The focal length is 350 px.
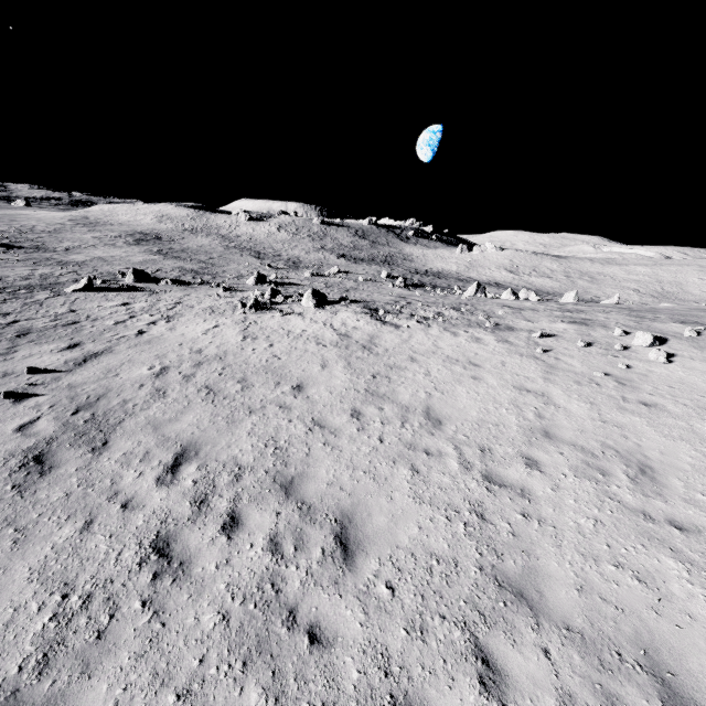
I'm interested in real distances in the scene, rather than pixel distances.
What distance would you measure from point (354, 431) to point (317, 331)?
867 centimetres

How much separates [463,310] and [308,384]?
12.2 m

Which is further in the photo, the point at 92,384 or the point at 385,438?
the point at 92,384

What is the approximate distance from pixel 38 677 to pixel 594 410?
430 inches

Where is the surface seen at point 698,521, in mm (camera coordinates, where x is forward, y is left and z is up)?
(5730, -5614, -2731)

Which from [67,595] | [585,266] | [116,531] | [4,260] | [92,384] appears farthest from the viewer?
[585,266]

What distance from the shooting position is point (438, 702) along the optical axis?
3.74m

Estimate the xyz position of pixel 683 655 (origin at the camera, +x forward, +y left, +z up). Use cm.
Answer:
(411, -385, -353)

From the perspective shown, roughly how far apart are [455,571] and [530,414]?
510cm

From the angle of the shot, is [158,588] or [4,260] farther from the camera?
[4,260]

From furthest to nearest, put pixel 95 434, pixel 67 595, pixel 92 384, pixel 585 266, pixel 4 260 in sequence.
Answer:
pixel 585 266, pixel 4 260, pixel 92 384, pixel 95 434, pixel 67 595

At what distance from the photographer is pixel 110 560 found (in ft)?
17.1

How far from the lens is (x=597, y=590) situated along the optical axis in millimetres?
4840

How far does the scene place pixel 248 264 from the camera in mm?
51000

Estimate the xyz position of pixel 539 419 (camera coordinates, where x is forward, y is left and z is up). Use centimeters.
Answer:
(865, -458, -164)

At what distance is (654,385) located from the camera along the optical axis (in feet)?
32.1

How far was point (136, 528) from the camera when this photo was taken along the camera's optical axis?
18.9 ft

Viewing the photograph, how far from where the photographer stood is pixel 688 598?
4.68 m

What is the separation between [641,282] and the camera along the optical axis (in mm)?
61344

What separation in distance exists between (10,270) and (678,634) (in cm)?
4480

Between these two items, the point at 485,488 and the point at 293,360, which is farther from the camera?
the point at 293,360

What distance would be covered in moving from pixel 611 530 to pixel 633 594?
3.50 ft

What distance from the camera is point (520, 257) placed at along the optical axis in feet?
262
